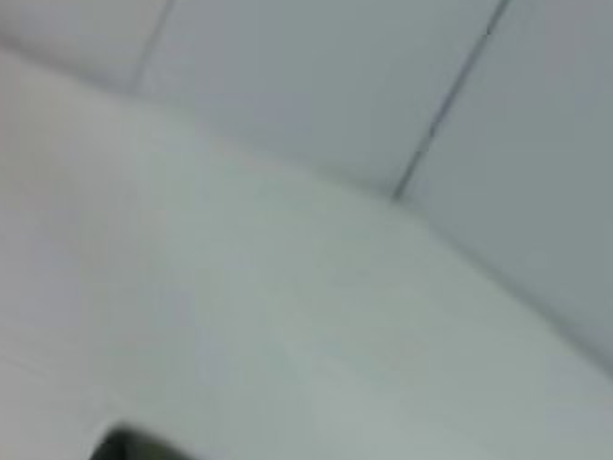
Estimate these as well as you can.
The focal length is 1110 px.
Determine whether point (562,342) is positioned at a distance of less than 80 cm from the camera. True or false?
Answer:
False
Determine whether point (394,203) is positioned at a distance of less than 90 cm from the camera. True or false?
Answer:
False
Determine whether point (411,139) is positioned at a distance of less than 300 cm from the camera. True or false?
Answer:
True
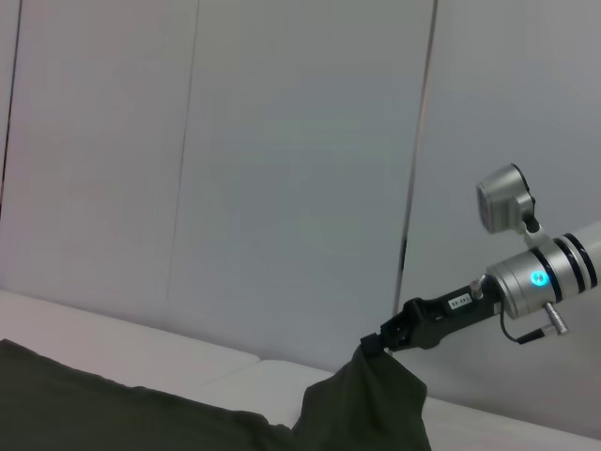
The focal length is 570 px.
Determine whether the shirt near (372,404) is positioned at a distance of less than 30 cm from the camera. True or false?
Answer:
False
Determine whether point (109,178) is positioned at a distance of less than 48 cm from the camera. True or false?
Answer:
False
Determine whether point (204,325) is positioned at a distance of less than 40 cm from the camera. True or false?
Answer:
False
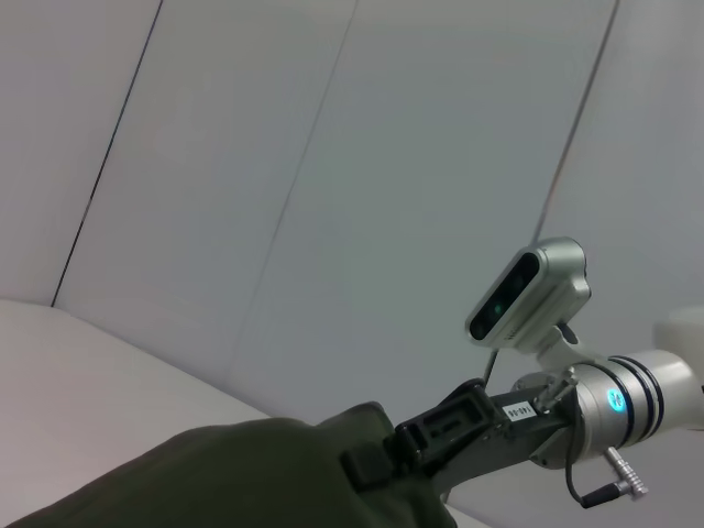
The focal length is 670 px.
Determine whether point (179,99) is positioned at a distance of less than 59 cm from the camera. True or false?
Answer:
False
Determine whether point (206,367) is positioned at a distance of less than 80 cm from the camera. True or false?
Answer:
False
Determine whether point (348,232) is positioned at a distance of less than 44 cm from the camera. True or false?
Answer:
False
